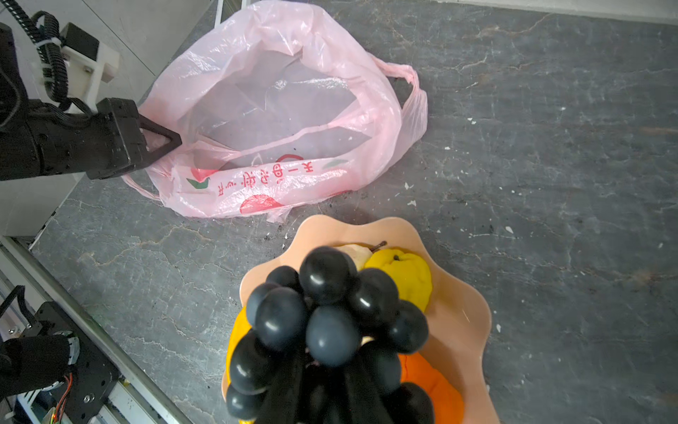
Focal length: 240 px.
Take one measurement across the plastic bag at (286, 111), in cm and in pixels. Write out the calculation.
True size ~ 25.9 cm
Endpoints: (217, 217), (342, 27)
Apparent size = sqrt((342 - 217)**2 + (217 - 27)**2) = 227 px
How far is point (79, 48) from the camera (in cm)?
25.8
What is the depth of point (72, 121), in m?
0.235
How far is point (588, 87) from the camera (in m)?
0.315
